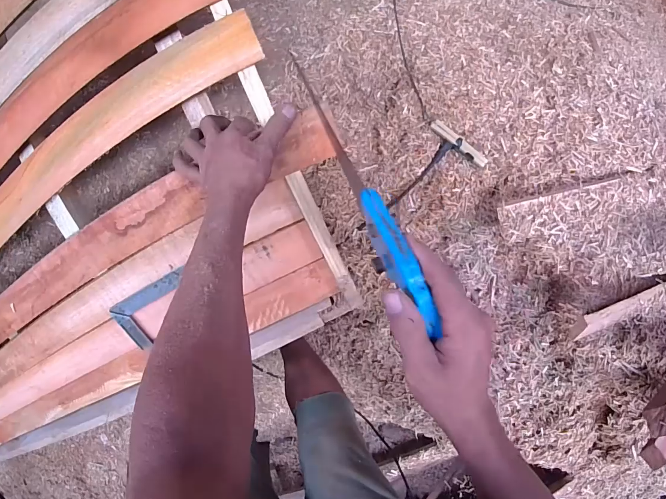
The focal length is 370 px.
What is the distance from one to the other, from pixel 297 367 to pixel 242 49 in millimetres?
599

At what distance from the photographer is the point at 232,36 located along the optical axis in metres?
0.37

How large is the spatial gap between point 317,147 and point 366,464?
18.79 inches

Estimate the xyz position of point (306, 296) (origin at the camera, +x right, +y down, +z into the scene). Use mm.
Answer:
(-45, 79, 615)

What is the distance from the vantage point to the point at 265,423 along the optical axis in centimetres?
114.3

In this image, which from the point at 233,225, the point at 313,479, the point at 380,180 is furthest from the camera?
the point at 380,180

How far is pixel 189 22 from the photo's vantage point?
374mm

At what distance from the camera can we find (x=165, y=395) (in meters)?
0.20

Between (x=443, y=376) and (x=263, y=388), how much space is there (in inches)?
39.34

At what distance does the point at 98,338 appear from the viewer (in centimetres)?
54.9

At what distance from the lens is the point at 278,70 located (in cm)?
75.4

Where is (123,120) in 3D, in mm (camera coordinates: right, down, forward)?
(-266, -158, 384)

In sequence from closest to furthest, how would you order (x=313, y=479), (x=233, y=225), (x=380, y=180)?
(x=233, y=225) < (x=313, y=479) < (x=380, y=180)

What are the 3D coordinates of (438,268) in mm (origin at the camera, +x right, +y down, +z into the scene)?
(79, 14, 268)

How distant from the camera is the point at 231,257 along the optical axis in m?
0.33

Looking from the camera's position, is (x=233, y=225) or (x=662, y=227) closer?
(x=233, y=225)

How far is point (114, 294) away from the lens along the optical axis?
522mm

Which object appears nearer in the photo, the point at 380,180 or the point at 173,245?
the point at 173,245

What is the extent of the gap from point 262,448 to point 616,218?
0.84 meters

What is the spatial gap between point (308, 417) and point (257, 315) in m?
0.20

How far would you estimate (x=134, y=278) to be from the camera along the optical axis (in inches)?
20.51

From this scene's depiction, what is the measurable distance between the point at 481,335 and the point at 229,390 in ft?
0.63
